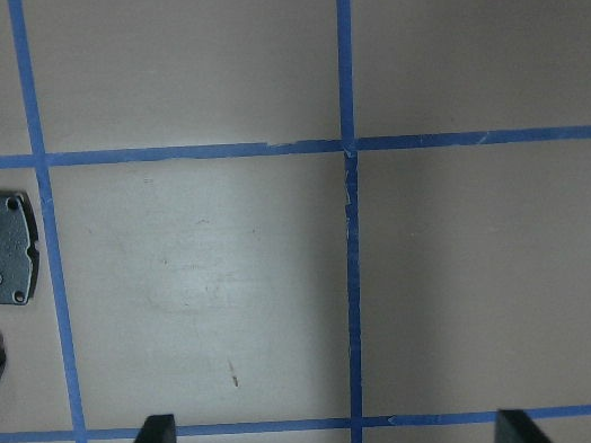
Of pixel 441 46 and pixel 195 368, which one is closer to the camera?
pixel 441 46

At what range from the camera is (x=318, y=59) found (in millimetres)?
393

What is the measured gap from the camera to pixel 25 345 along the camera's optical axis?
1.420 ft

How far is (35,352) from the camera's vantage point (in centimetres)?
43.4

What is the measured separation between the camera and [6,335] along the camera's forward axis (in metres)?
0.431

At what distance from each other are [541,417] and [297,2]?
1.307ft

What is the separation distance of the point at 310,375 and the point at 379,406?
6.6 centimetres

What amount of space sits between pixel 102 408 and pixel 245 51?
32.0cm

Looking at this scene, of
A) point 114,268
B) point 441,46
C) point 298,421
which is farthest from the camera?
point 298,421

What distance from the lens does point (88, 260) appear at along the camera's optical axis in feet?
1.378

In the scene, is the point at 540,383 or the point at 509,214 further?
the point at 540,383

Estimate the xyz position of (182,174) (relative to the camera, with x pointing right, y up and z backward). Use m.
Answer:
(-0.088, 0.037, -0.408)

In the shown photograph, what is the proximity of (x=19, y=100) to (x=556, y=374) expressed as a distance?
48.8 cm

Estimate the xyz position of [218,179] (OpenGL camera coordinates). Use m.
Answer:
(-0.060, 0.033, -0.409)

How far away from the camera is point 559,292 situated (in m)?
0.430

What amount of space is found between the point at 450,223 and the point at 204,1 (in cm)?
25.2

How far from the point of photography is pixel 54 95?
396 millimetres

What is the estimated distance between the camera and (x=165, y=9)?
1.264 feet

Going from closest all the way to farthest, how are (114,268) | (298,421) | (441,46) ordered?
(441,46)
(114,268)
(298,421)

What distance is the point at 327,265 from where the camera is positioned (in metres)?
0.423

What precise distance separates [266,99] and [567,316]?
0.304m

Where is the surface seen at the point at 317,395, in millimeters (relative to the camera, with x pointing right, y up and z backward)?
(19, -149, -445)

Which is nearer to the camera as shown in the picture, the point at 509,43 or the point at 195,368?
the point at 509,43
